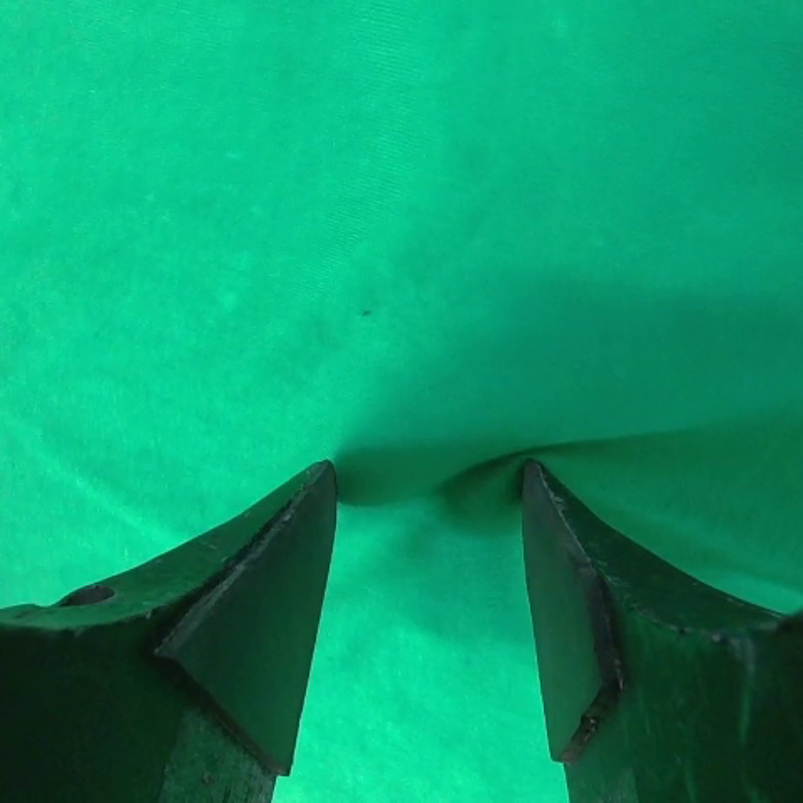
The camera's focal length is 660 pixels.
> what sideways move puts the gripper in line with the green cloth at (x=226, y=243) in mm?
Left: 44 millimetres.
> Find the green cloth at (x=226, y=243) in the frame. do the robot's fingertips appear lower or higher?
Lower.
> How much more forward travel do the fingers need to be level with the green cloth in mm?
36 millimetres.
